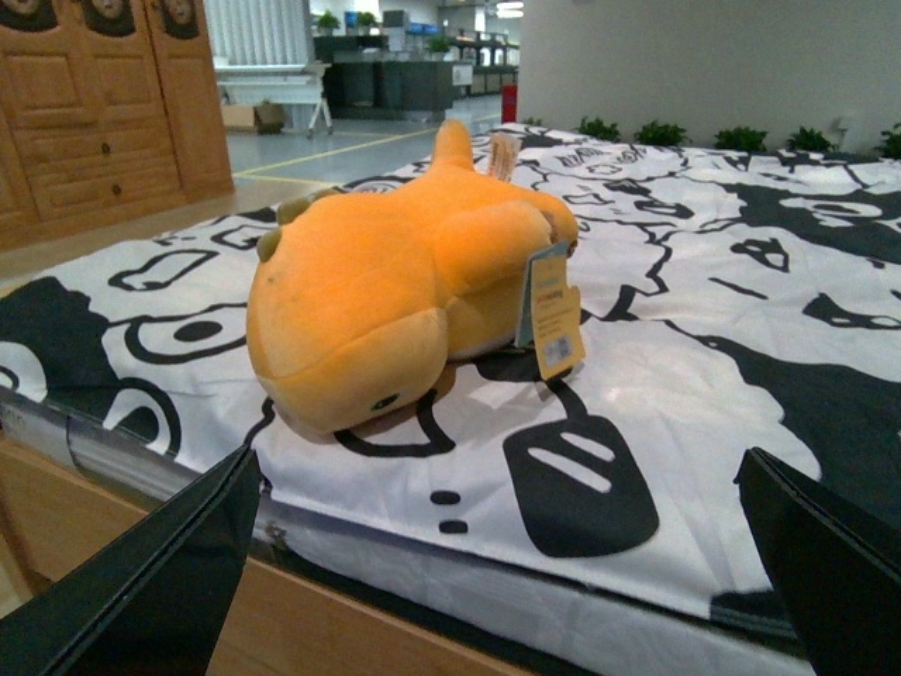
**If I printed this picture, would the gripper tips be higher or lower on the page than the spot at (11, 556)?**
higher

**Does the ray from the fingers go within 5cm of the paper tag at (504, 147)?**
yes

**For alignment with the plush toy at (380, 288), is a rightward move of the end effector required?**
no

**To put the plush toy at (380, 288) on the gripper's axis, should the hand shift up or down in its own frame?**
down

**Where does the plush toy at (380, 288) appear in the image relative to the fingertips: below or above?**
above

